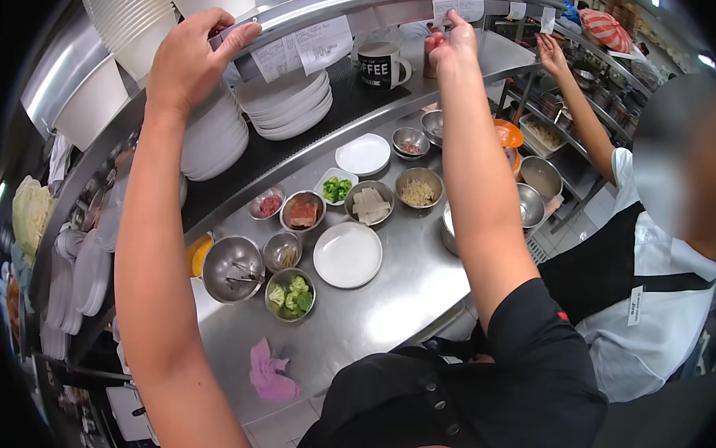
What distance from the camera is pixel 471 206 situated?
0.960ft

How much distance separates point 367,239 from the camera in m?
0.794

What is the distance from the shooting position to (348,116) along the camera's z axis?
44.2 cm

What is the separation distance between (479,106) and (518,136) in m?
0.753

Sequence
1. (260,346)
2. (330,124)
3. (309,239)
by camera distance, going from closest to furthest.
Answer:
1. (330,124)
2. (260,346)
3. (309,239)

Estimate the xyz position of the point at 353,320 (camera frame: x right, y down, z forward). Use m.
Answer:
(-0.016, 0.301, 0.740)

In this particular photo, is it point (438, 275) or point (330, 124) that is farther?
point (438, 275)

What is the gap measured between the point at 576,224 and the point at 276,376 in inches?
100.81

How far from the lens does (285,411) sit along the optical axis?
2.017ft

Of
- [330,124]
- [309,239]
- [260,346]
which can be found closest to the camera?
[330,124]

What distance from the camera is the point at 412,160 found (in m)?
1.000

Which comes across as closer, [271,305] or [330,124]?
[330,124]

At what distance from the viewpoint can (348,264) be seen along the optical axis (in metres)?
0.768

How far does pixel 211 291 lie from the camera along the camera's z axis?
75.1 cm

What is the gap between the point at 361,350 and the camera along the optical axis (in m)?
0.699

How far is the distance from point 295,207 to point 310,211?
0.240 ft

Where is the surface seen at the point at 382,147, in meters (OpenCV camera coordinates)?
(0.100, -0.316, 0.991)

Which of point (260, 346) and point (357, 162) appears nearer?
point (260, 346)

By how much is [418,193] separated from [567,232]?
5.905 ft

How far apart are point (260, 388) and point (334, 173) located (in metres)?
0.838

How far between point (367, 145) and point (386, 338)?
0.745m

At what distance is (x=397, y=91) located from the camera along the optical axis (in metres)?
0.466

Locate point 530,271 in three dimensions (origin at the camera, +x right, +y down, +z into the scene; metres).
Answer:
(0.190, 0.052, 0.222)
